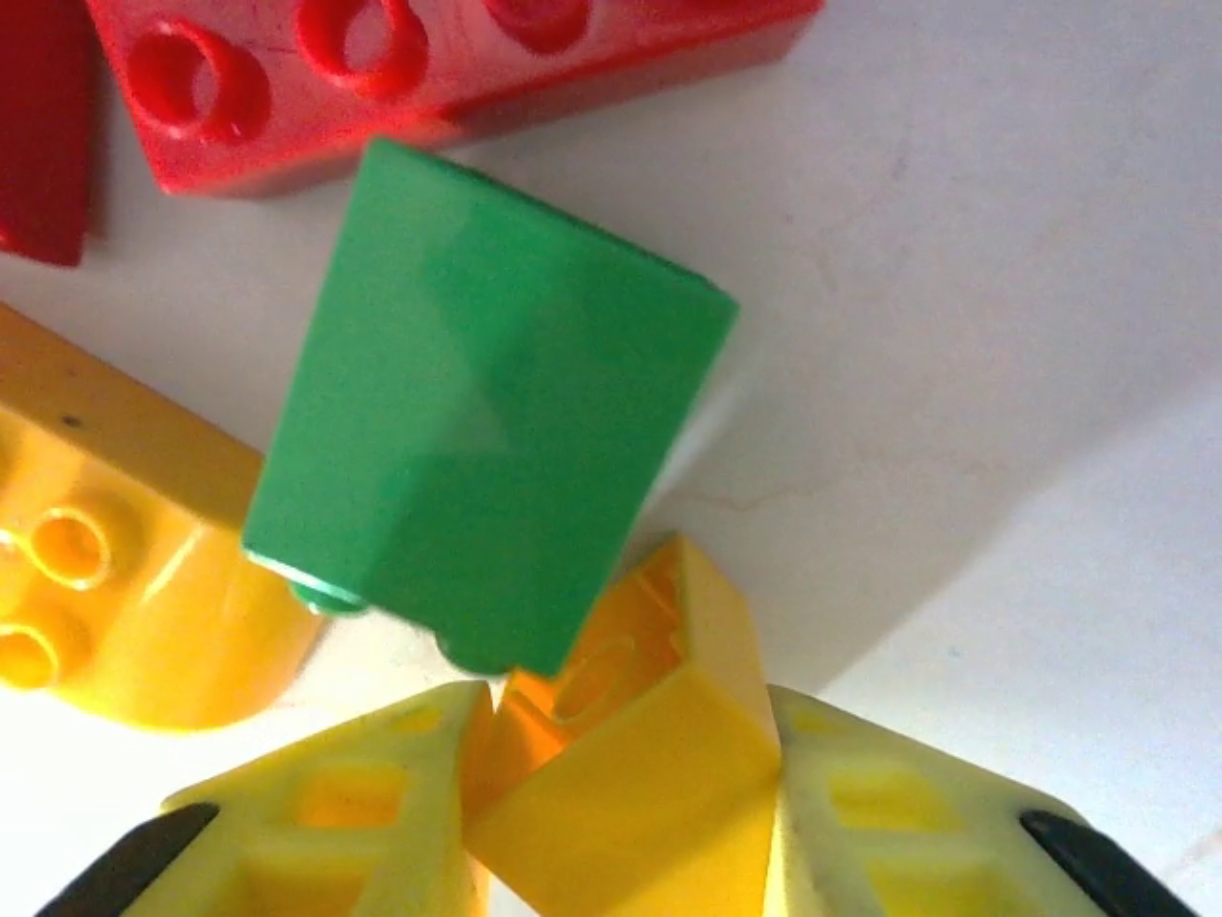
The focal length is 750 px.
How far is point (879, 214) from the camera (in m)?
0.086
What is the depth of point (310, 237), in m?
0.089
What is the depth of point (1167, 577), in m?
0.096
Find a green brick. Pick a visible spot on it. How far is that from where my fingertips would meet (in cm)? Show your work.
Where the fingertips would meet: at (618, 727), depth ≈ 9.4 cm
Green brick: at (503, 367), depth ≈ 6.1 cm
Ahead = object depth - fingertip depth = 6.1 - 9.4 = -3.3 cm
Right of the fingertips ≈ -1.0 cm
Down from the fingertips ≈ -4.1 cm
Straight-line distance = sqrt(ahead^2 + right^2 + down^2) = sqrt((-3.3)^2 + (-1.0)^2 + (-4.1)^2) = 5.4 cm
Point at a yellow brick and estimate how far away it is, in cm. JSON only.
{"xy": [621, 791], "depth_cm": 7.2}
